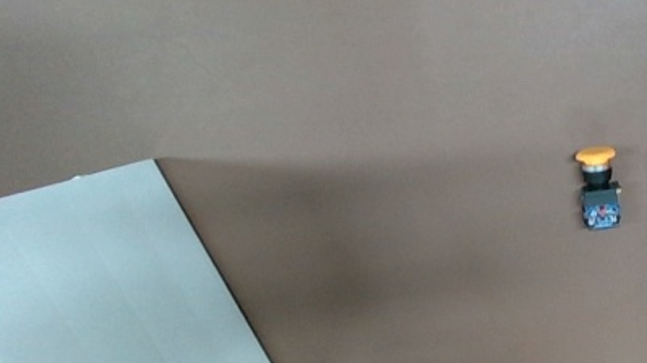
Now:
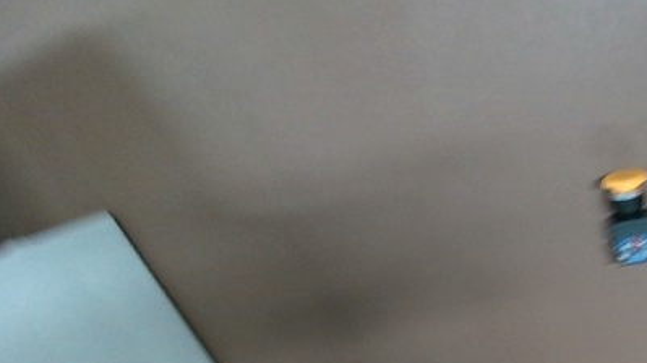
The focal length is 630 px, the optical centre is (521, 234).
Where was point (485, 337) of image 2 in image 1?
[468, 288]
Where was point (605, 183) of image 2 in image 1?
[579, 157]
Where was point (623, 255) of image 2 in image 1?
[591, 220]
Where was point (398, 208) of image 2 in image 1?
[399, 168]
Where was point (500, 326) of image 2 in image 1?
[481, 278]
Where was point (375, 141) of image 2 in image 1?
[382, 109]
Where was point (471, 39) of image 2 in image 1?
[469, 25]
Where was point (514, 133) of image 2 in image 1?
[503, 109]
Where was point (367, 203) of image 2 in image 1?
[372, 162]
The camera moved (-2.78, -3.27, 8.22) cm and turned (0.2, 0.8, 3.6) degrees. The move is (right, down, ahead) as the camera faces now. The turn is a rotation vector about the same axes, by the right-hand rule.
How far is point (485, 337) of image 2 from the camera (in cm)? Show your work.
In image 1: (468, 288)
Lens distortion: small
Corrected for the turn = (468, 288) rotated by (-0.2, -0.8, -3.6) degrees = (463, 294)
Disparity in y = 294 - 337 = -43 px
Pixels from centre = 294 - 234 = 60 px
Depth = (focal length · move down - pixels from centre · move ahead) / disparity = (630 · (-3.27) - 60 · 8.22) / (-43) = (-2060.1 - 493.2) / (-43) = -2553.3 / (-43) = 59.4 cm
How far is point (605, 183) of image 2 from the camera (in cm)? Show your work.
In image 1: (579, 157)
Lens distortion: small
Corrected for the turn = (579, 157) rotated by (-0.2, -0.8, -3.6) degrees = (565, 156)
Disparity in x = 565 - 605 = -40 px
Pixels from centre = 565 - 521 = 44 px
Depth = (focal length · move right - pixels from centre · move ahead) / disparity = (630 · (-2.78) - 44 · 8.22) / (-40) = (-1751.4 - 361.68) / (-40) = -2113.08 / (-40) = 52.8 cm
